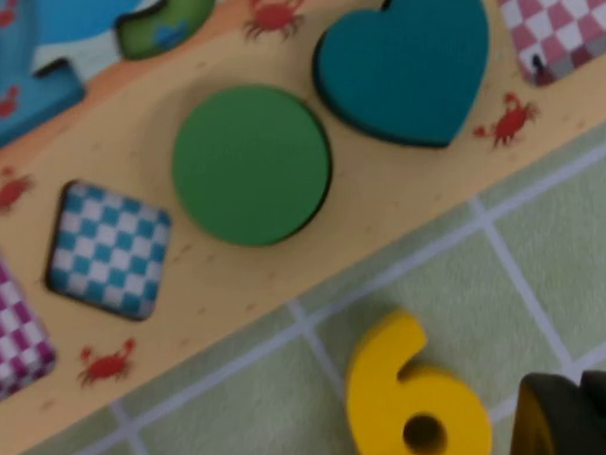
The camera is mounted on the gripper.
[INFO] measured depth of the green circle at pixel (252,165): 0.149 meters
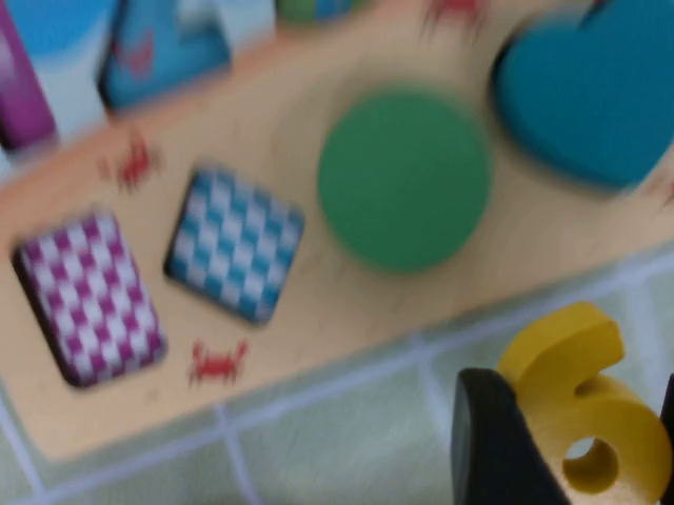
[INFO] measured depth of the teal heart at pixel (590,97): 0.118 meters
